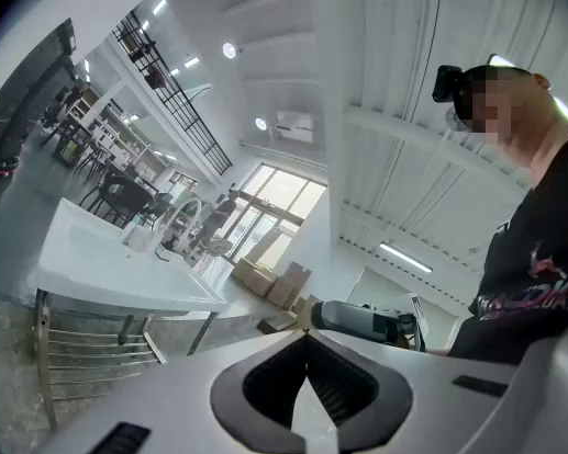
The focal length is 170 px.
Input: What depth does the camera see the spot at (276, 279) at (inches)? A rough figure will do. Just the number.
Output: 171
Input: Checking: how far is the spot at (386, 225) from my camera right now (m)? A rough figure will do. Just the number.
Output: 2.77
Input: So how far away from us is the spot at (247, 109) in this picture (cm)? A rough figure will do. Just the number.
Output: 664
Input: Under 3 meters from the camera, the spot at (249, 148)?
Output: no
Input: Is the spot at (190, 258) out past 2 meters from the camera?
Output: yes
